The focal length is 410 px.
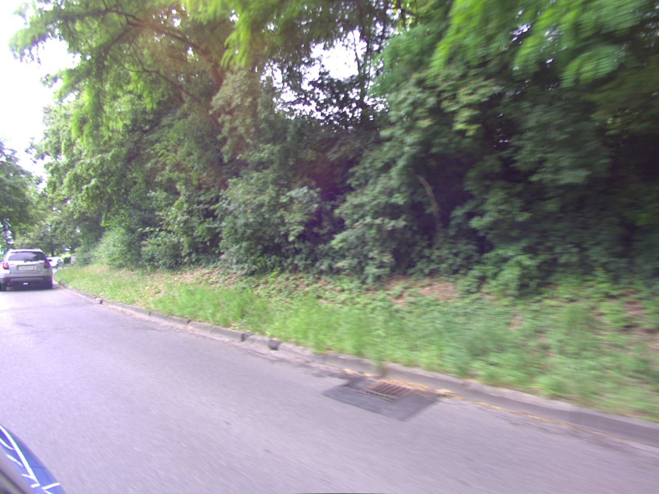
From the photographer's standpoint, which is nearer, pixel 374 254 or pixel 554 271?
pixel 554 271

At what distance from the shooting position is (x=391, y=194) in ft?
22.7

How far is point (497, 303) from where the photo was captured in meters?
5.57

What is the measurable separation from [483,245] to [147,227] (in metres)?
12.9

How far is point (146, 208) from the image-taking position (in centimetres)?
1685

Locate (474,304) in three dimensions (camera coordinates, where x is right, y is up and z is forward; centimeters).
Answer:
(205, -78, 572)

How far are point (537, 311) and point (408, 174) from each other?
258cm

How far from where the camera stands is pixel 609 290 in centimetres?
498

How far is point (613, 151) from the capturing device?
462 centimetres

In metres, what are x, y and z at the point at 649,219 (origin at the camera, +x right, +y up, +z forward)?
(4.19, 0.35, 5.24)

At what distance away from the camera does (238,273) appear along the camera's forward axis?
35.3 feet

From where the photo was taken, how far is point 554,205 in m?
5.98

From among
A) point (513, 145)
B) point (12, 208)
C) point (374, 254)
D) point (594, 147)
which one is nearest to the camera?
point (594, 147)

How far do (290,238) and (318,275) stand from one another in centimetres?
113

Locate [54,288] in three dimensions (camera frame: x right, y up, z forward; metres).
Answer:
(-12.11, -1.78, 18.57)

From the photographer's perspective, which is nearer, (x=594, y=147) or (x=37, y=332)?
(x=594, y=147)

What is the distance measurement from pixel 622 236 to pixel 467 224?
2.17m

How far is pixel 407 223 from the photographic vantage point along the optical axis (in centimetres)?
698

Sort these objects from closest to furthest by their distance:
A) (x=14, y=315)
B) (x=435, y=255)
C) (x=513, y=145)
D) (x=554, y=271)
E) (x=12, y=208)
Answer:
1. (x=513, y=145)
2. (x=554, y=271)
3. (x=435, y=255)
4. (x=14, y=315)
5. (x=12, y=208)

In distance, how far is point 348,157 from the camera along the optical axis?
27.6 ft

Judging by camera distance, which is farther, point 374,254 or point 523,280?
point 374,254

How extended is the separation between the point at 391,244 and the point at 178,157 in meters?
9.56

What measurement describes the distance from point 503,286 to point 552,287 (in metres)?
0.64
